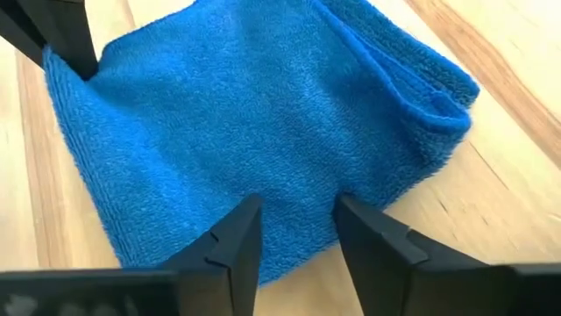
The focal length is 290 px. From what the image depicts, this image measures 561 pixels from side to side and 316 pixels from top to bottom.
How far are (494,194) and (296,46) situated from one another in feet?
0.310

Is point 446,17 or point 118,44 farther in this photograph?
point 118,44

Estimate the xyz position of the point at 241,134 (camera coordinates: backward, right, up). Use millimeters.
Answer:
(-124, -17, 10)

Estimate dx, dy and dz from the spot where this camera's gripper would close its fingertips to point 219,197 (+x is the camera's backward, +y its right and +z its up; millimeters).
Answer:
(-9, -36, 2)

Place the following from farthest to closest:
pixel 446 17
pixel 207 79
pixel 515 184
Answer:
pixel 207 79
pixel 446 17
pixel 515 184

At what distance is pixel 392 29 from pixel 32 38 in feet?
0.512

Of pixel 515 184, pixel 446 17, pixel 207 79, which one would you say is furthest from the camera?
pixel 207 79

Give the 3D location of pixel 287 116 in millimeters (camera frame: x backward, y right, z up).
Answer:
(-120, 3, 18)

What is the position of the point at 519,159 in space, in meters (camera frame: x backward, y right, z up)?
(-0.094, 0.080, 0.000)

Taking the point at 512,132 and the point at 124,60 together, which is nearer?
the point at 512,132

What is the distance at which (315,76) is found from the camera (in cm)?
12.1

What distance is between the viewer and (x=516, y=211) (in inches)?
3.61

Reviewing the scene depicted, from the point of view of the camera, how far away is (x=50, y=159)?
0.193 metres

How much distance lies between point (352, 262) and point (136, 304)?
72 mm

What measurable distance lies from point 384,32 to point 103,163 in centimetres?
12.6

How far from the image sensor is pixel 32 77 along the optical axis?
0.225 metres

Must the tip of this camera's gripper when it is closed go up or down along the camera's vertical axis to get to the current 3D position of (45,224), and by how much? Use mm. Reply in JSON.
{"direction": "down", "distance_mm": 23}

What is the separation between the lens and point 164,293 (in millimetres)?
34

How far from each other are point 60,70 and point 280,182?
4.31 inches

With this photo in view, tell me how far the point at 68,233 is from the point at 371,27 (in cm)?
19.9

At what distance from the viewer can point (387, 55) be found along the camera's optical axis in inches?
4.41

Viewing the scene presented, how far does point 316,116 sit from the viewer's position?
4.53 inches

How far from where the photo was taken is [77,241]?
0.542 ft

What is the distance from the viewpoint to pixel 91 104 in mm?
125

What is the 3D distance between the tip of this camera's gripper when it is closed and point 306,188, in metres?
0.007

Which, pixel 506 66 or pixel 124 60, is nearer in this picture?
pixel 506 66

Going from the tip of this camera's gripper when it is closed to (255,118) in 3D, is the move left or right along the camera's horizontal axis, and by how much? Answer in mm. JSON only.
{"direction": "left", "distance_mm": 21}
